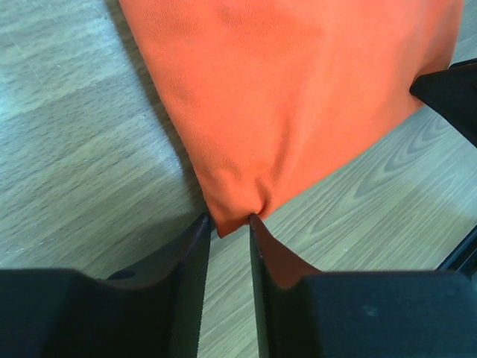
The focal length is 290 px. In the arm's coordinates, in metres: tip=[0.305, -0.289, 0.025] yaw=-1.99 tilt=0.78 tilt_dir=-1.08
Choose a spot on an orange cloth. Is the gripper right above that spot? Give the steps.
Orange cloth: at (277, 89)
Going straight down, the gripper lands at: (227, 219)
Gap right in the picture ≈ 0.023 m
Gap up in the picture ≈ 0.063 m
Picture right, in the arm's axes = (cos(yaw), sin(yaw)) = (cos(-1.99), sin(-1.99)) = (-0.407, -0.913)
Picture up, in the arm's axes = (-sin(yaw), cos(yaw)) = (0.913, -0.407)
Move = gap right × picture right + gap up × picture up = 0.023 × (-0.407, -0.913) + 0.063 × (0.913, -0.407) = (0.048, -0.047) m
Target = tip + move = (0.305, -0.289) + (0.048, -0.047) = (0.353, -0.336) m
Distance to move = √(0.048² + (-0.047)²) = 0.067 m
Lined up (within 0.02 m)? 0.067 ≥ 0.02, so no
